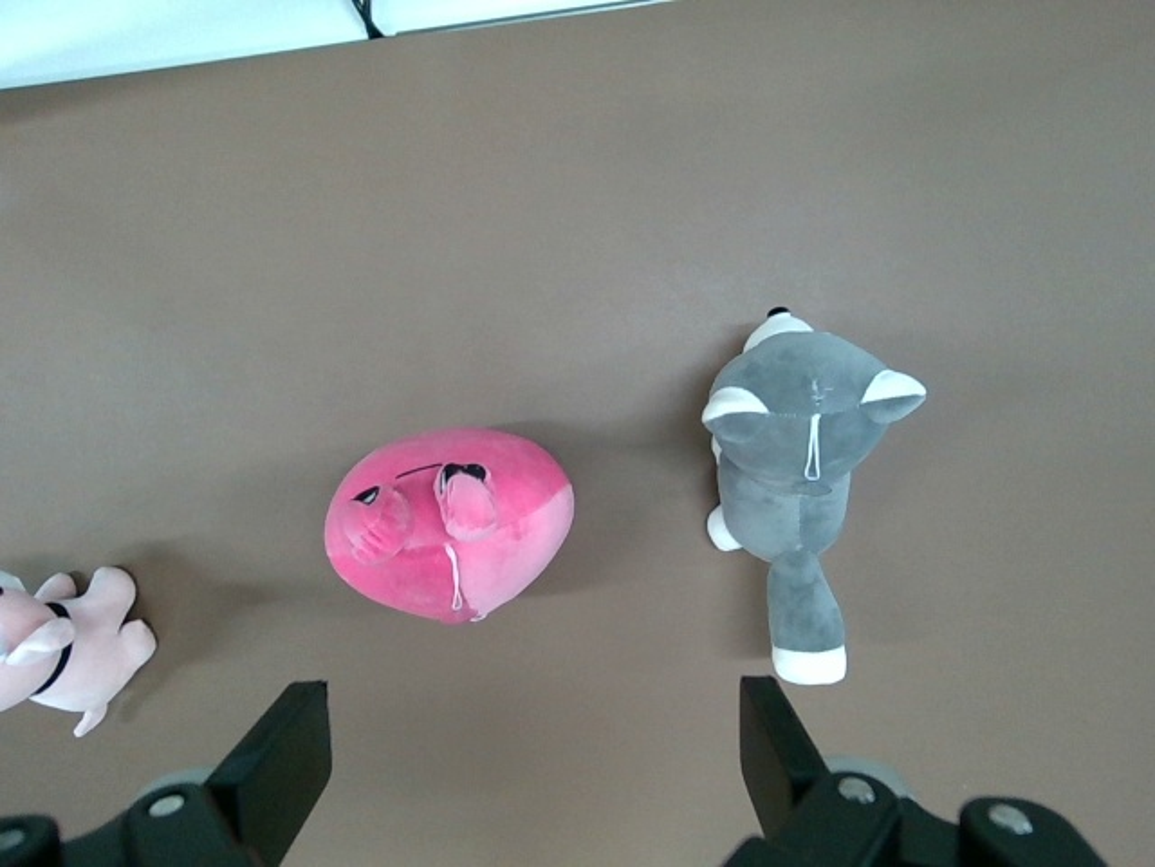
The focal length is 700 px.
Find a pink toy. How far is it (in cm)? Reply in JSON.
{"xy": [443, 524], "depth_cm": 46.9}
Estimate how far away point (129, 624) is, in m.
0.626
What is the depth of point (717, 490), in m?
0.609
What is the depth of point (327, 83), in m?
0.595
